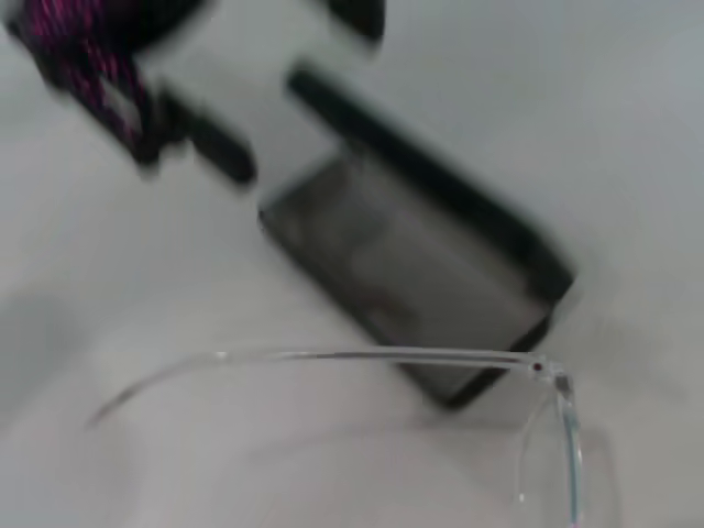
<question>Tell me the distance between the spot at pixel <75, 155> and the spot at pixel <23, 256>. (in millimetres) Use a full sentence.</question>
<answer>A string stretched from the spot at pixel <75, 155> to the spot at pixel <23, 256> would measure 91 mm.</answer>
<question>Estimate the distance that separates the spot at pixel <337, 311> and the spot at pixel <224, 252>. (in millimetres) Use a full sentence.</question>
<answer>Between the spot at pixel <337, 311> and the spot at pixel <224, 252>, the distance is 84 mm.</answer>
<question>If I drew a straight line from the spot at pixel <480, 387> to the spot at pixel <465, 140>, how long would it be? (in millimetres) Use a full sentence.</question>
<answer>The spot at pixel <480, 387> and the spot at pixel <465, 140> are 171 mm apart.</answer>
<question>Distance of the spot at pixel <465, 140> from the lens? (in millimetres) Use a full sentence.</question>
<answer>The camera's distance to the spot at pixel <465, 140> comes out to 406 mm.</answer>
<question>What is the distance between the camera and the spot at pixel <224, 252>? (in millimetres) Use a full sentence.</question>
<answer>The camera depth at the spot at pixel <224, 252> is 385 mm.</answer>
<question>From where the camera stands, is the spot at pixel <23, 256> or the spot at pixel <480, 387> closer? Use a full sentence.</question>
<answer>Of the spot at pixel <480, 387> and the spot at pixel <23, 256>, the one nearer the lens is the spot at pixel <480, 387>.</answer>
<question>What is the depth value of the spot at pixel <75, 155>? (in millimetres) Use a full sentence.</question>
<answer>The spot at pixel <75, 155> has a depth from the camera of 471 mm.</answer>
<question>The spot at pixel <472, 507> or the spot at pixel <337, 311>, which one's closer? Use a full sentence.</question>
<answer>Comparing the spot at pixel <337, 311> and the spot at pixel <472, 507>, the smaller distance from the camera belongs to the spot at pixel <472, 507>.</answer>
